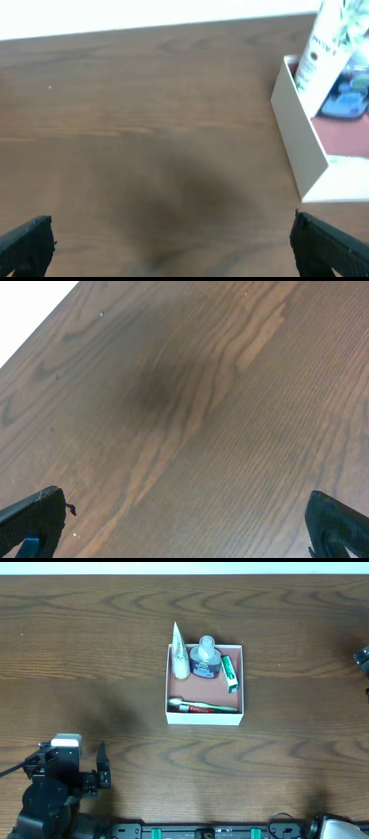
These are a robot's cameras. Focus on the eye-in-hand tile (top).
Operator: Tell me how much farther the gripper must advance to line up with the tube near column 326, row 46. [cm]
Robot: 24.0cm
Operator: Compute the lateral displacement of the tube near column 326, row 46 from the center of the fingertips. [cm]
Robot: Right by 18.8cm
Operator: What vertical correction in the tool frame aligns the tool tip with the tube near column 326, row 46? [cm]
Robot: Up by 4.2cm
